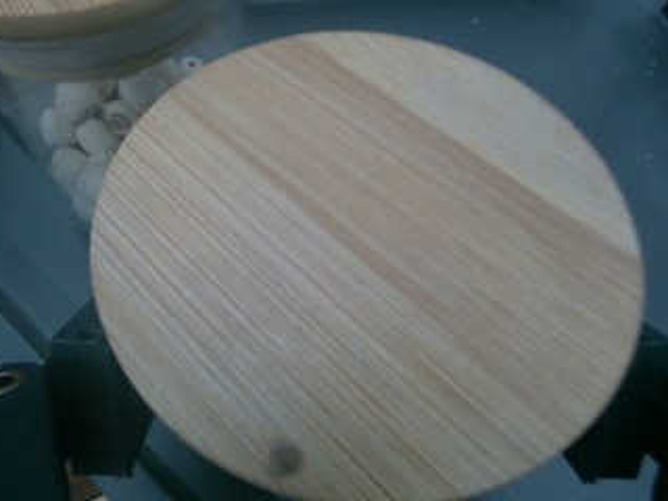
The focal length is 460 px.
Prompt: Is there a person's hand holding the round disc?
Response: No, there is no hand visible in the photo.

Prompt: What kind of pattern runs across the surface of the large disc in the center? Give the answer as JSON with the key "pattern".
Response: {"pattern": "diagonal grain stripes in lighter and darker tan"}

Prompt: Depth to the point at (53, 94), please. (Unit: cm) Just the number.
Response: 8.5

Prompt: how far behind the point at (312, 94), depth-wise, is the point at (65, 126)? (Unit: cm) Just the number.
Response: 3.1

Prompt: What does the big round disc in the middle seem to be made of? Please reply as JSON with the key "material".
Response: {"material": "wood"}

